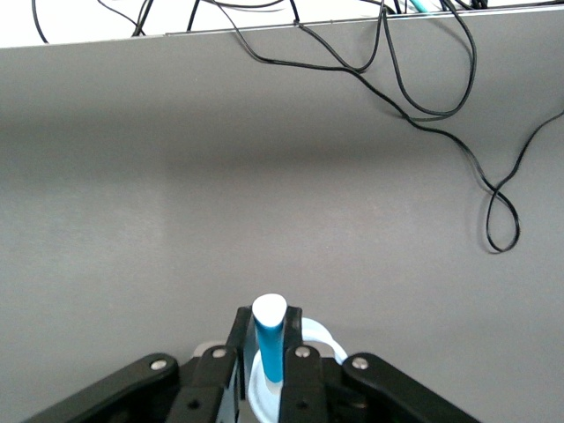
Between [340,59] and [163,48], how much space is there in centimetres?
23.3

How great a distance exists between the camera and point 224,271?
400mm

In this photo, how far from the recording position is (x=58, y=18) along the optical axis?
468mm

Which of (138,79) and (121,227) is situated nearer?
(121,227)

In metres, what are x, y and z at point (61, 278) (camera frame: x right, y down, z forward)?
(-0.263, 0.077, 0.399)

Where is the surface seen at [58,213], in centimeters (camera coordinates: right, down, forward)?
(-27.4, 0.1, 41.1)

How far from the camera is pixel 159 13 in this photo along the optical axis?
0.469 m

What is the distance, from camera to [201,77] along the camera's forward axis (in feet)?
1.441

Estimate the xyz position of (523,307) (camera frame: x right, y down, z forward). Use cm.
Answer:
(27.8, 11.1, 39.3)

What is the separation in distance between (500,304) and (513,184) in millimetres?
147

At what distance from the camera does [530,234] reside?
0.407 meters

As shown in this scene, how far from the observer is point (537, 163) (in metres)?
0.421

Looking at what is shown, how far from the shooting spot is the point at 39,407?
376 mm

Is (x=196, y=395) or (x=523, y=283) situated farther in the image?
(x=523, y=283)

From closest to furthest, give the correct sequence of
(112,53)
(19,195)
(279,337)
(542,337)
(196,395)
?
(196,395), (279,337), (542,337), (19,195), (112,53)

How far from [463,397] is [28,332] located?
499 millimetres

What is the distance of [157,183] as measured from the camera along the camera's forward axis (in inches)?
16.41

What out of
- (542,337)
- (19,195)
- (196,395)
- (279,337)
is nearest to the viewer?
(196,395)

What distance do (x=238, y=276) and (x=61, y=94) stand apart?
0.328 meters

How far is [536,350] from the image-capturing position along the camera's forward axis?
38.6 cm

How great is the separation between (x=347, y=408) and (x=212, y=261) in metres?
0.313

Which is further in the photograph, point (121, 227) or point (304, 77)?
point (304, 77)
